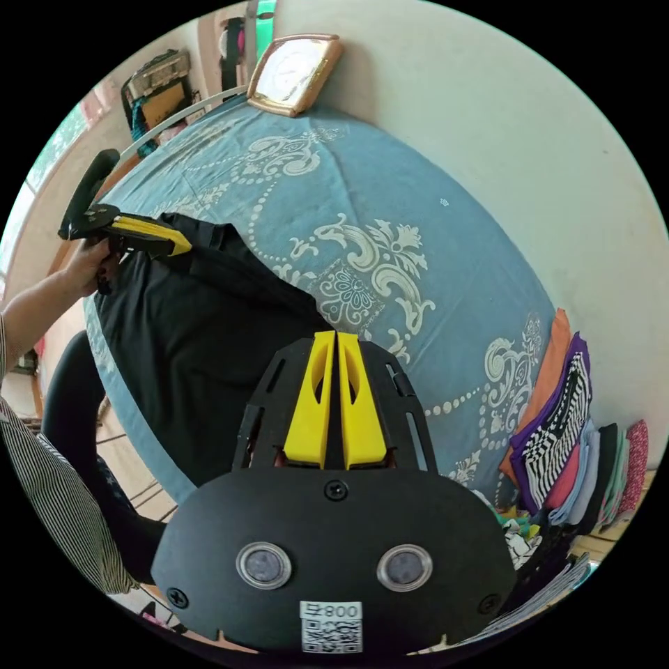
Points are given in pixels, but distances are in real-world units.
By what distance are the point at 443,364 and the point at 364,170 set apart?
508 millimetres

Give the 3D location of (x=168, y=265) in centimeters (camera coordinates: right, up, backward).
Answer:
(-35.6, 15.7, -30.5)

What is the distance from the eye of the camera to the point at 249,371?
30.4cm

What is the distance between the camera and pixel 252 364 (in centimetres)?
30.6

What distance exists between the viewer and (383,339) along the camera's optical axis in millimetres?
342

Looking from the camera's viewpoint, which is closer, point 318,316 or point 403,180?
point 318,316

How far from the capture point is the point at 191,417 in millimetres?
279

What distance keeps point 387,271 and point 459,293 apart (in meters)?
0.170

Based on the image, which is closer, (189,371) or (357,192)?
(189,371)

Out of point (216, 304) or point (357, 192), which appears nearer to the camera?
point (216, 304)

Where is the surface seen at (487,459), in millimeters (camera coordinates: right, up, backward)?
(350, -277, -321)

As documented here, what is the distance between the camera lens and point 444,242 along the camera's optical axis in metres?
0.380

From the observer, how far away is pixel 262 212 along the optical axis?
1.171 ft

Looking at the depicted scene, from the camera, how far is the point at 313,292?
0.342 metres

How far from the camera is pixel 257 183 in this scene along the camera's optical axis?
369 millimetres

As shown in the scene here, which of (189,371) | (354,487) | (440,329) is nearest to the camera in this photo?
(354,487)

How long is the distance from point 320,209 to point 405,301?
267mm

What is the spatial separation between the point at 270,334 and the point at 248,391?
10.2 centimetres

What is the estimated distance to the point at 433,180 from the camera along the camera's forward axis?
408 millimetres

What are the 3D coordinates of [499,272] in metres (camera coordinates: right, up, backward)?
(0.423, 0.175, -0.387)

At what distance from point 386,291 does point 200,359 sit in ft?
1.196

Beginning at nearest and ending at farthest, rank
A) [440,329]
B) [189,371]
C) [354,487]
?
1. [354,487]
2. [189,371]
3. [440,329]

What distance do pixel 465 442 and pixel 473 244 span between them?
0.466 metres
